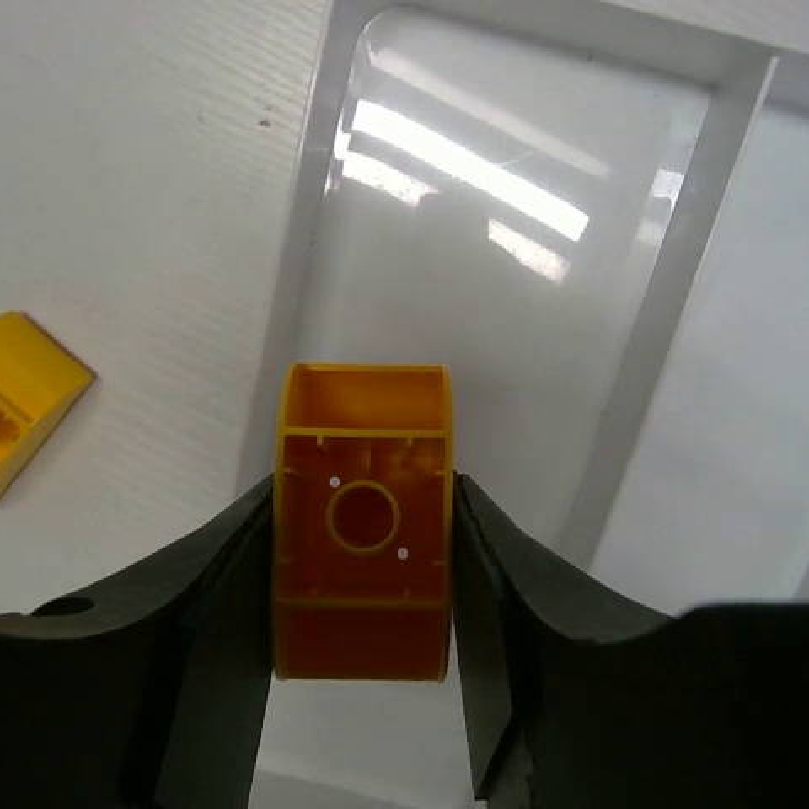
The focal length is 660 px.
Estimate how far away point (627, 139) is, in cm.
18.3
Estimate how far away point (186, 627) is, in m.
0.077
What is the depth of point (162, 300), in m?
0.205
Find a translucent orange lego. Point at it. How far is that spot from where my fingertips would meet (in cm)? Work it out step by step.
Where the fingertips would meet: pixel (370, 488), depth ≈ 14.9 cm
Translucent orange lego: pixel (366, 464), depth ≈ 13.3 cm
Ahead = object depth - fingertip depth = 13.3 - 14.9 = -1.6 cm
Right of the fingertips ≈ 0.0 cm
Down from the fingertips ≈ -0.7 cm
Straight-line distance = √(ahead² + right² + down²) = √((-1.6)² + 0.0² + (-0.7)²) = 1.7 cm
